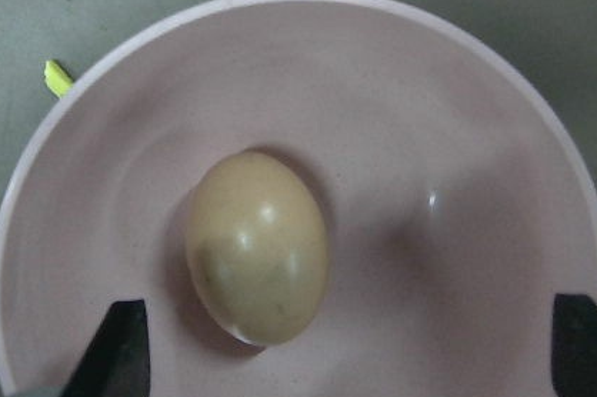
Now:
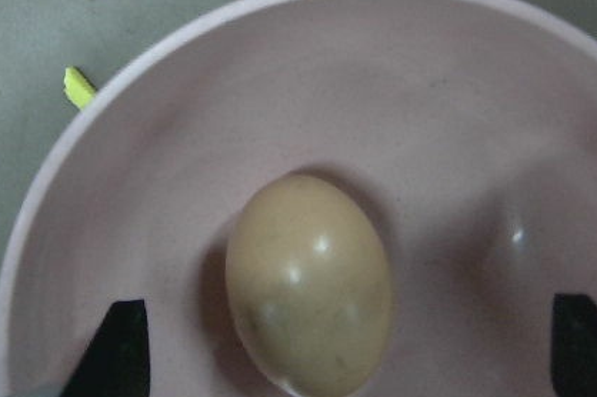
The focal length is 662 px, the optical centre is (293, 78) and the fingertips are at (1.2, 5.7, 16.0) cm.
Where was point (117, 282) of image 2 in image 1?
[92, 246]
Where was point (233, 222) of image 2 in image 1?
[192, 192]
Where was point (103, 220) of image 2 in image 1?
[80, 192]
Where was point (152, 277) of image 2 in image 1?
[122, 242]
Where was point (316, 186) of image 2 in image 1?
[262, 161]
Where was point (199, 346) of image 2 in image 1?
[163, 303]
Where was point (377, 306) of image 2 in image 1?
[315, 263]
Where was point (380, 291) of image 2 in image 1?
[317, 251]
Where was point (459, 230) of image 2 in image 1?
[388, 202]
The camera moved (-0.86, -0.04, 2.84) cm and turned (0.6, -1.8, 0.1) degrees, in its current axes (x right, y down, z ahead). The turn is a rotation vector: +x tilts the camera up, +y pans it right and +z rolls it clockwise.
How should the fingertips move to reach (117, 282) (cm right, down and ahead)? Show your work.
Same point in image 1: (92, 246)
Lens distortion: small
Corrected for the turn = (92, 246) rotated by (-0.6, 1.8, -0.1) degrees = (114, 252)
Disparity in y = 252 − 282 = -30 px
Pixels from centre = 252 − 78 = 174 px
Depth = (focal length × move down − pixels from centre × move ahead) / disparity = (662 × (-0.04) − 174 × 2.84) / (-30) = (-26.48 − 494.16) / (-30) = -520.64 / (-30) = 17.4 cm
Right of the camera = (x − centre x) × depth / focal length = (117 − 293) × 17.4 / 662 = -4.6 cm
Down from the camera = (y − centre y) × depth / focal length = (282 − 78) × 17.4 / 662 = 5.4 cm
From the fingertips = (right, down, depth) − fingertips = (-4.6, 5.4, 17.4) − (1.2, 5.7, 16.0) = (-5.8, -0.3, 1.4) cm
Between the fingers? no
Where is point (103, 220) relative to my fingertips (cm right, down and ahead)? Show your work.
Same point in image 1: (80, 192)
Lens distortion: small
Corrected for the turn = (80, 192) rotated by (-0.6, 1.8, -0.1) degrees = (103, 198)
Disparity in y = 198 − 220 = -22 px
Pixels from centre = 198 − 78 = 120 px
Depth = (focal length × move down − pixels from centre × move ahead) / disparity = (662 × (-0.04) − 120 × 2.84) / (-22) = (-26.48 − 340.8) / (-22) = -367.28 / (-22) = 16.7 cm
Right of the camera = (x − centre x) × depth / focal length = (103 − 293) × 16.7 / 662 = -4.8 cm
Down from the camera = (y − centre y) × depth / focal length = (220 − 78) × 16.7 / 662 = 3.6 cm
From the fingertips = (right, down, depth) − fingertips = (-4.8, 3.6, 16.7) − (1.2, 5.7, 16.0) = (-6.0, -2.1, 0.7) cm
Between the fingers? no
